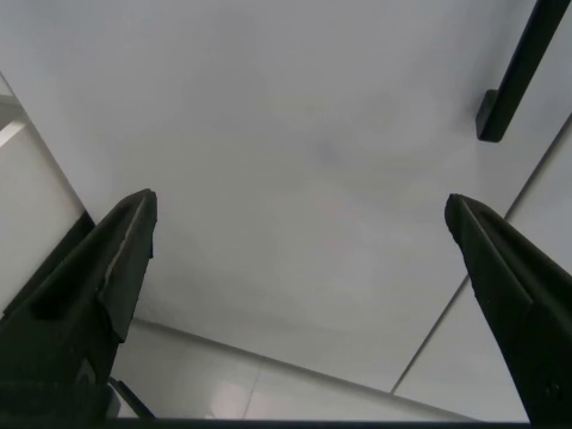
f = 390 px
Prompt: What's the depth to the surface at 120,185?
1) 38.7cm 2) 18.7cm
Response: 1

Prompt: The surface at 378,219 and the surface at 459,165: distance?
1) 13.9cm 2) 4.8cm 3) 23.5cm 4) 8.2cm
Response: 4

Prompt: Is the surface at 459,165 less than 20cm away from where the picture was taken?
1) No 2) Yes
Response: 1

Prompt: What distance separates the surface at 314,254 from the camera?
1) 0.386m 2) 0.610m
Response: 1

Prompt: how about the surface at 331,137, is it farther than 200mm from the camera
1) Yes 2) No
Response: 1

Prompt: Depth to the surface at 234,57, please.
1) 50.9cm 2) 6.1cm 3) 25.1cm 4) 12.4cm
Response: 3

